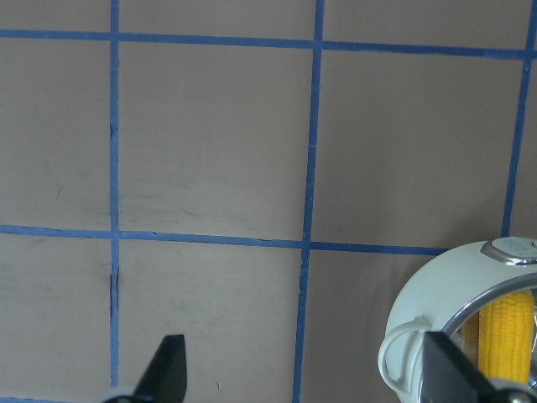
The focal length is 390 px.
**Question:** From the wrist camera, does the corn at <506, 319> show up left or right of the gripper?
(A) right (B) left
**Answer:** (A) right

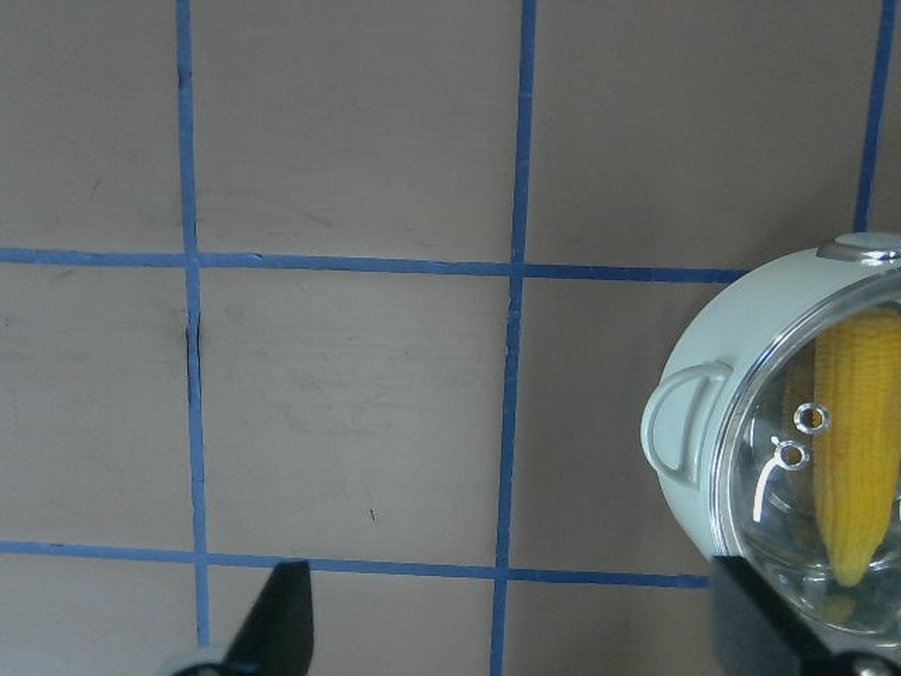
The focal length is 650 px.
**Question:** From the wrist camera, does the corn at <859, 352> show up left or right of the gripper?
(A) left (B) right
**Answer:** (B) right

